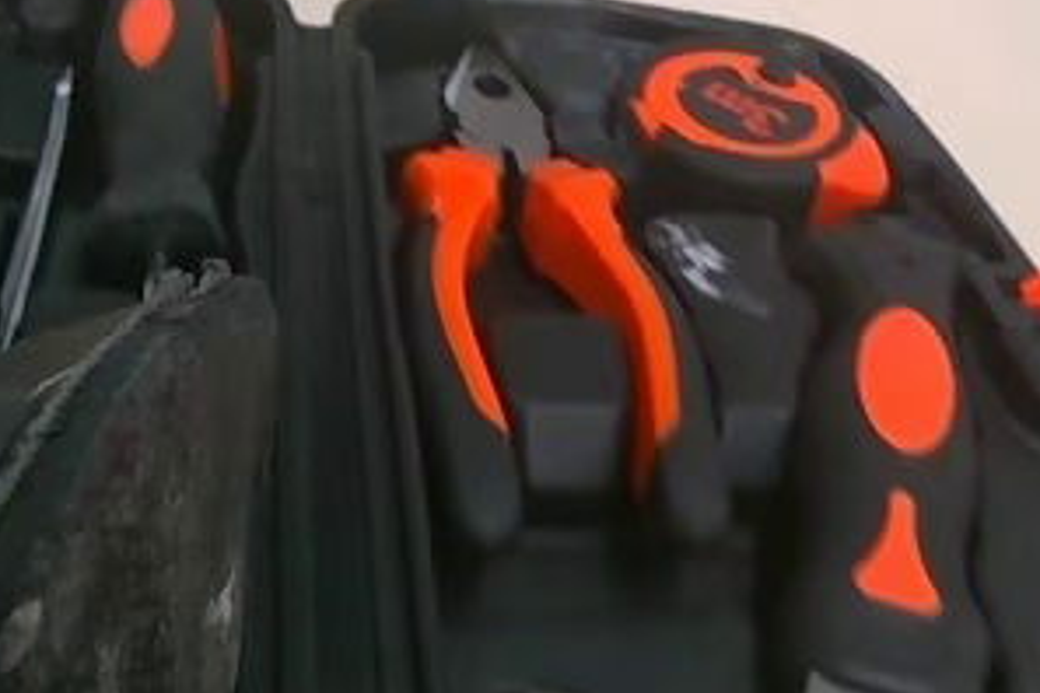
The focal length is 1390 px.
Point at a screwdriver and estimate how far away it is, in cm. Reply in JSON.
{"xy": [159, 61], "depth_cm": 27.7}
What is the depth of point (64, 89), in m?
0.280
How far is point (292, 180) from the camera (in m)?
0.262
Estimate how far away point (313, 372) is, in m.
0.225
